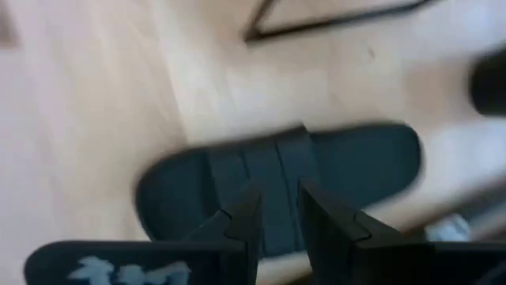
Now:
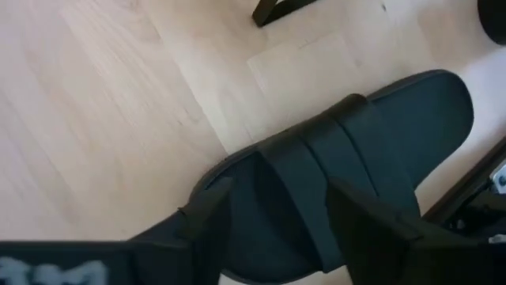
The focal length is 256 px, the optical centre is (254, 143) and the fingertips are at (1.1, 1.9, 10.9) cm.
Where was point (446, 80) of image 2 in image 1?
[404, 134]
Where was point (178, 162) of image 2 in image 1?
[145, 142]
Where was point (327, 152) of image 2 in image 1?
[257, 168]
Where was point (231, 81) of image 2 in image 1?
[209, 85]
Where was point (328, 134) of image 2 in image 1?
[263, 153]
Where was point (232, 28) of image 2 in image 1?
[222, 39]
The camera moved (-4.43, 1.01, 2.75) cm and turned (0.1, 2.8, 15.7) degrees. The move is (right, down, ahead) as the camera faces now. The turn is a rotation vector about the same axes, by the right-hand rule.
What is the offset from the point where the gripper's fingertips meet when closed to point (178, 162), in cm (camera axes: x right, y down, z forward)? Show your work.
Match in image 1: (145, 142)
Lens distortion: small
Corrected for the turn = (145, 142) rotated by (-0.1, -2.8, -15.7) degrees = (134, 174)
Disparity in x = 134 - 178 = -44 px
Pixels from centre = 134 - 254 = -120 px
Depth = (focal length * move right - pixels from centre * move ahead) / disparity = (256 * (-4.43) - (-120) * 2.75) / (-44) = (-1134.08 - (-330)) / (-44) = -804.08 / (-44) = 18.3 cm
Right of the camera = (x - centre x) * depth / focal length = (178 - 254) * 18.3 / 256 = -5.4 cm
Down from the camera = (y - centre y) * depth / focal length = (162 - 143) * 18.3 / 256 = 1.4 cm
From the fingertips = (right, down, depth) - fingertips = (-5.4, 1.4, 18.3) - (1.1, 1.9, 10.9) = (-6.5, -0.5, 7.4) cm
Would closing now pinch that exact spot? no
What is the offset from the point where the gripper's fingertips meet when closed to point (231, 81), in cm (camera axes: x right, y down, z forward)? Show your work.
Match in image 1: (209, 85)
Lens distortion: small
Corrected for the turn = (209, 85) rotated by (-0.1, -2.8, -15.7) degrees = (182, 101)
Disparity in x = 182 - 231 = -49 px
Pixels from centre = 182 - 254 = -72 px
Depth = (focal length * move right - pixels from centre * move ahead) / disparity = (256 * (-4.43) - (-72) * 2.75) / (-49) = (-1134.08 - (-198)) / (-49) = -936.08 / (-49) = 19.1 cm
Right of the camera = (x - centre x) * depth / focal length = (231 - 254) * 19.1 / 256 = -1.7 cm
Down from the camera = (y - centre y) * depth / focal length = (81 - 143) * 19.1 / 256 = -4.6 cm
From the fingertips = (right, down, depth) - fingertips = (-1.7, -4.6, 19.1) - (1.1, 1.9, 10.9) = (-2.8, -6.5, 8.2) cm
Would closing now pinch that exact spot? no
